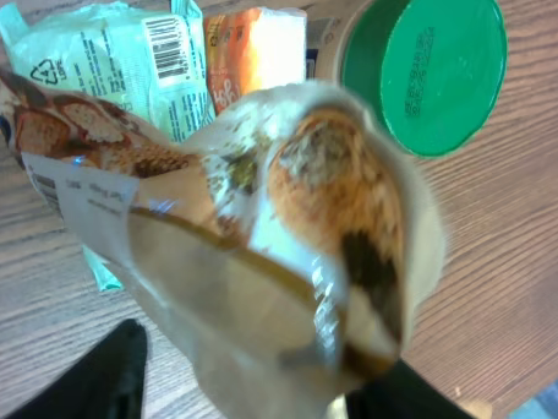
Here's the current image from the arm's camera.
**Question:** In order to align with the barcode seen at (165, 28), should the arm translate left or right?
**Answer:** Left

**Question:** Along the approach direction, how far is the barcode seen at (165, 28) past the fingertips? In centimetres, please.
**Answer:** Roughly 9.6 cm

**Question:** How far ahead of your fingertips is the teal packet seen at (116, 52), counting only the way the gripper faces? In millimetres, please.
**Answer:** Roughly 84 mm

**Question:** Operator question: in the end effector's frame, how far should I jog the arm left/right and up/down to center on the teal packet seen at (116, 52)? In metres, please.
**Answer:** Left: 0.051 m; up: 0.059 m

